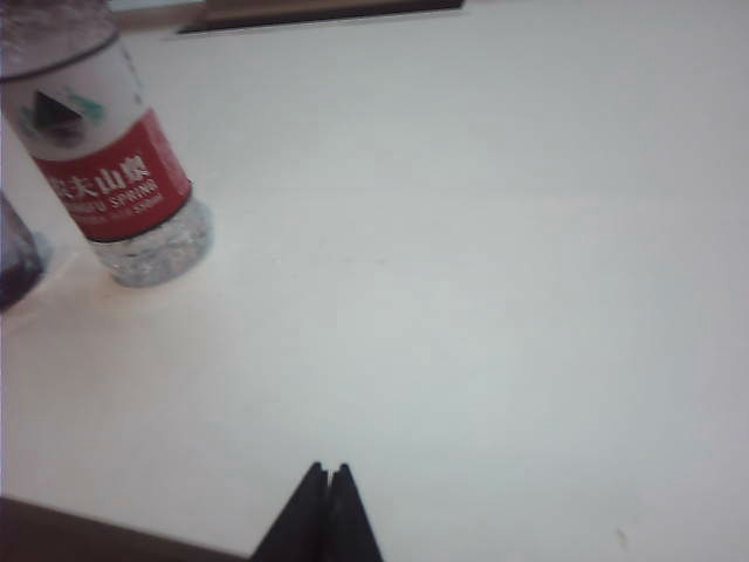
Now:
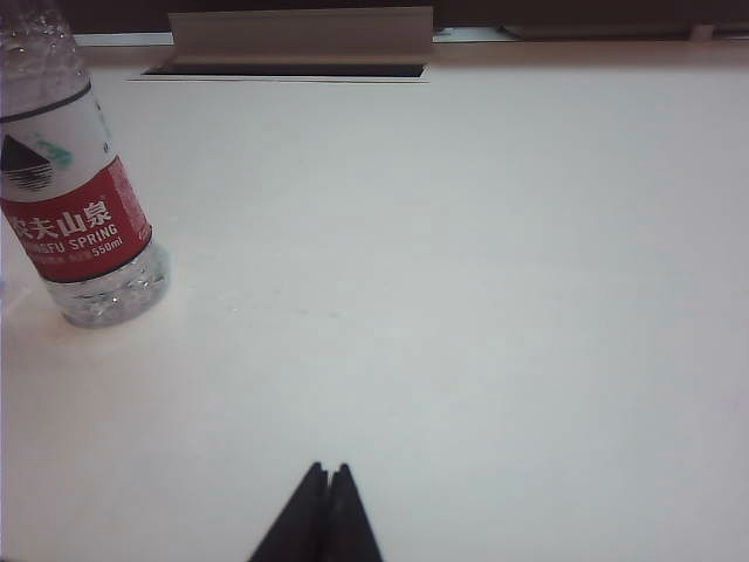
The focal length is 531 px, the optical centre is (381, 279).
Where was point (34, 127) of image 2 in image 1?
[63, 80]
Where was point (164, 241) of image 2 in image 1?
[205, 196]
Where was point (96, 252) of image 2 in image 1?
[137, 209]
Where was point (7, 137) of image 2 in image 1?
[36, 92]
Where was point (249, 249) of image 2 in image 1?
[290, 203]
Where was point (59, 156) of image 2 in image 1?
[90, 110]
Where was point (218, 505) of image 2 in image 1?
[271, 456]
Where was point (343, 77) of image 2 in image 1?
[378, 19]
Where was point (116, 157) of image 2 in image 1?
[149, 109]
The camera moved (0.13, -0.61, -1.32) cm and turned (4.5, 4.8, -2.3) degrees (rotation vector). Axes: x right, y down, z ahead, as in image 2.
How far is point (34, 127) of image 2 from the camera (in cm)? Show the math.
In image 1: (63, 80)
Lens distortion: small
With the camera's turn undone = (63, 80) rotated by (-4.5, -4.8, 2.3) degrees = (17, 103)
Disparity in y = 103 - 127 = -24 px
Pixels from centre = 103 - 279 = -176 px
Depth = (focal length * move down - pixels from centre * move ahead) / disparity = (531 * (-0.61) - (-176) * (-1.32)) / (-24) = (-323.91 - 232.32) / (-24) = -556.23 / (-24) = 23.2 cm
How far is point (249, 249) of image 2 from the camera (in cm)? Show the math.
In image 1: (290, 203)
Lens distortion: small
With the camera's turn undone = (290, 203) rotated by (-4.5, -4.8, 2.3) degrees = (247, 240)
Disparity in y = 240 - 249 = -9 px, too small to triangulate
Estimated depth: about 36.2 cm
